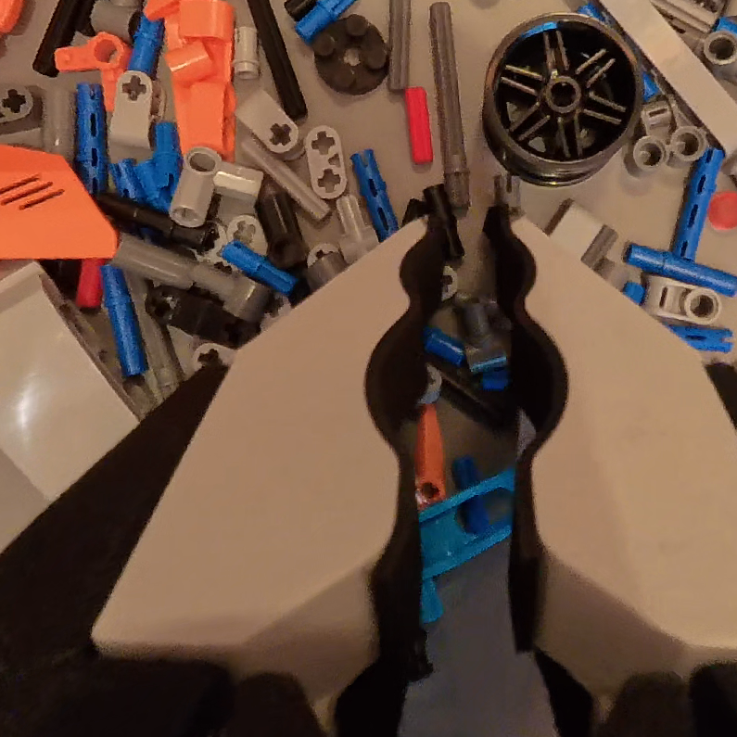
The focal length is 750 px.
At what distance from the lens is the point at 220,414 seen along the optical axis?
0.296 ft

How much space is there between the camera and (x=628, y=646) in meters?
0.07

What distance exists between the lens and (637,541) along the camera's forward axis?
7.1cm

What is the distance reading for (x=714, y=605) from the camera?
0.07m

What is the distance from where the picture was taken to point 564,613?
0.234 ft

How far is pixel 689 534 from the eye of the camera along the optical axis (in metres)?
0.07

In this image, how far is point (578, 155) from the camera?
136mm
